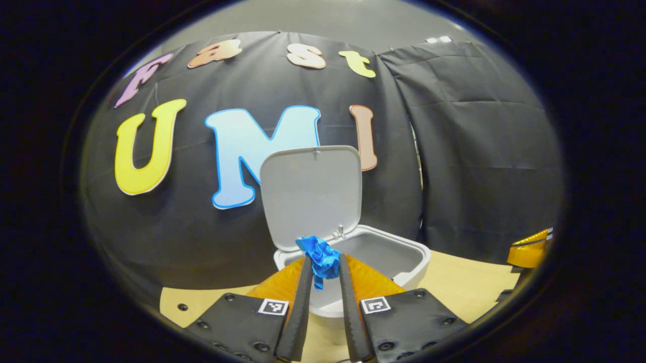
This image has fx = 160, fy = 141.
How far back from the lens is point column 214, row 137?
Looks like 15.0 in.
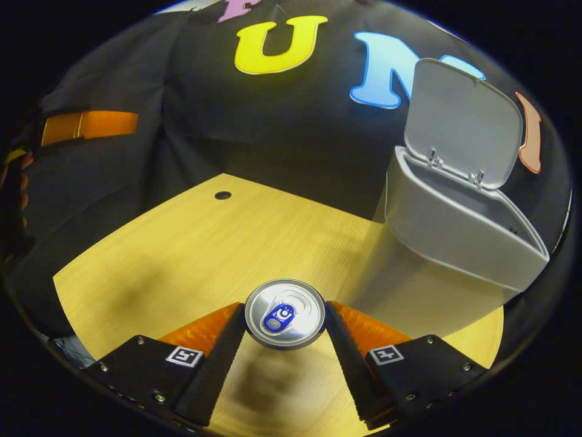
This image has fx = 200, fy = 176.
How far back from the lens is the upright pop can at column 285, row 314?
Looks like 4.9 in.
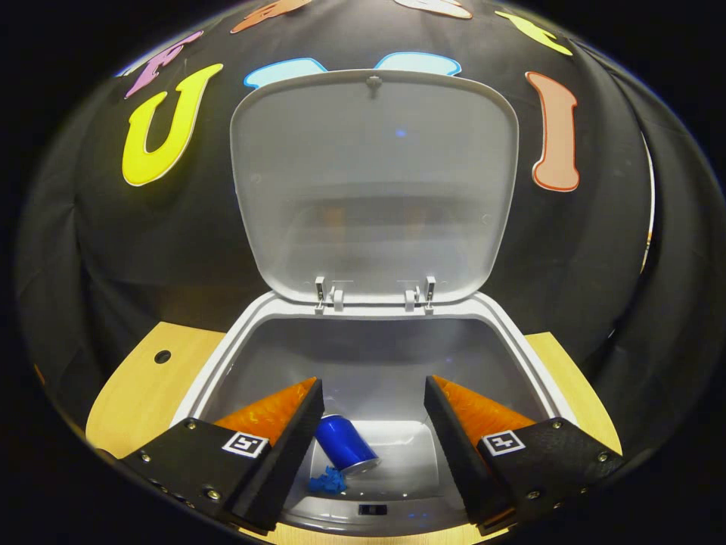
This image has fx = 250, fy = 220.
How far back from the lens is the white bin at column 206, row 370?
Looks like 4.3 in.
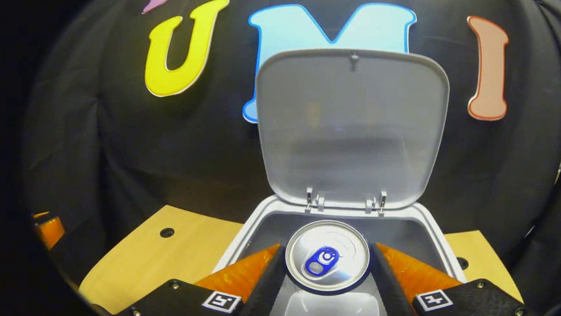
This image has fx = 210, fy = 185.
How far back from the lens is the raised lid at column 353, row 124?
Looks like 7.2 in.
